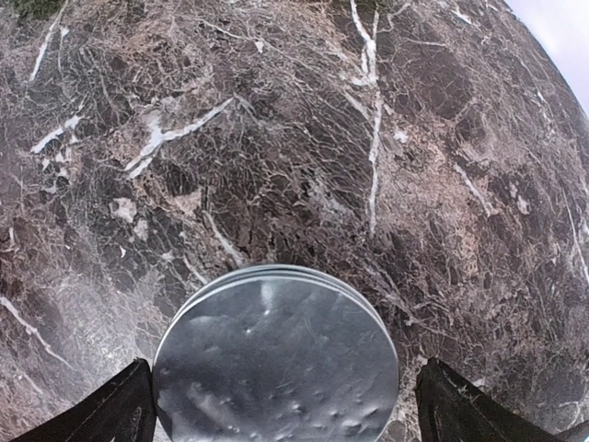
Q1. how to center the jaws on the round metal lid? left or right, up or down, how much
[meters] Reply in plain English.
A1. To center the round metal lid on the tool axis, the gripper moves 0.003 metres left and 0.013 metres up.

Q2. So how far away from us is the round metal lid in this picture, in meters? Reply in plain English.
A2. The distance between the camera and the round metal lid comes out to 0.089 metres.

